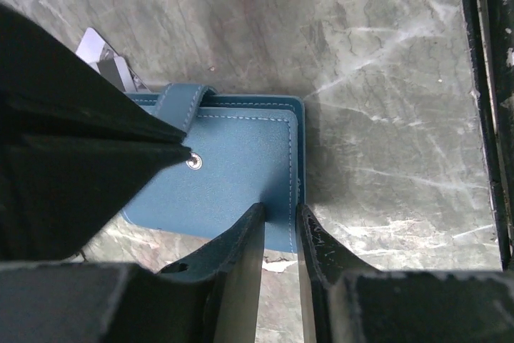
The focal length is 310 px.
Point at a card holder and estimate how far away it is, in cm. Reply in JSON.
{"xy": [243, 171], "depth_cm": 14.3}
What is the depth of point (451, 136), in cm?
12.7
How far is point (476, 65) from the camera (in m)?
0.12
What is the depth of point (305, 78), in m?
0.14
